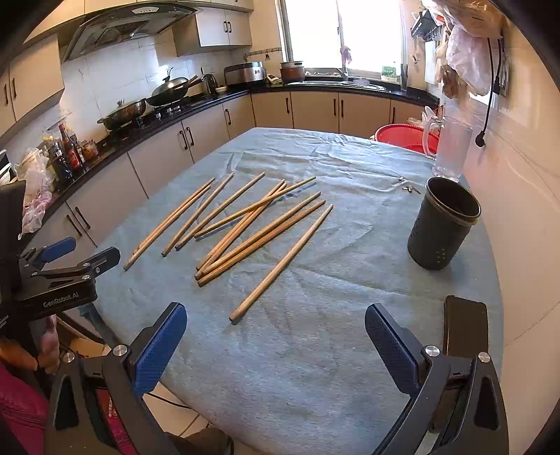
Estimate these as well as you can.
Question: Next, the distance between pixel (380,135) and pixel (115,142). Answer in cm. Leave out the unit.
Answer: 139.0

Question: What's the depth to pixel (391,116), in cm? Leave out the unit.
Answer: 110.9

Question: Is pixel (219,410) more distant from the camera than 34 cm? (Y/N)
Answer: N

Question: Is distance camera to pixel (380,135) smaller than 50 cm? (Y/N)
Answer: N

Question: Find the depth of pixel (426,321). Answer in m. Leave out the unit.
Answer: 0.188

